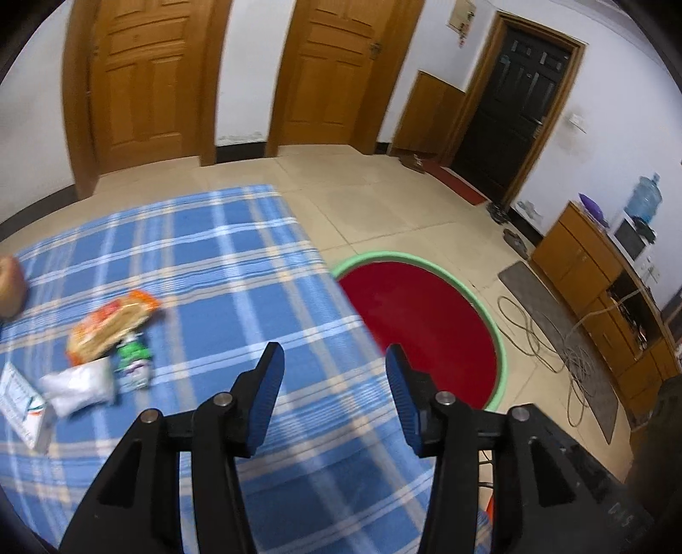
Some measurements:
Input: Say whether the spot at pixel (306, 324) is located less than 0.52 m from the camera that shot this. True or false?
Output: True.
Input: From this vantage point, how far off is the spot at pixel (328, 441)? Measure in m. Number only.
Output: 0.161
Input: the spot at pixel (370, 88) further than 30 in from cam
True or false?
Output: True.
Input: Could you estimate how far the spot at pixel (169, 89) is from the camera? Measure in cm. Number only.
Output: 102.7
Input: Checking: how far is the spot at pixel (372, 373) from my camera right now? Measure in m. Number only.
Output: 0.206
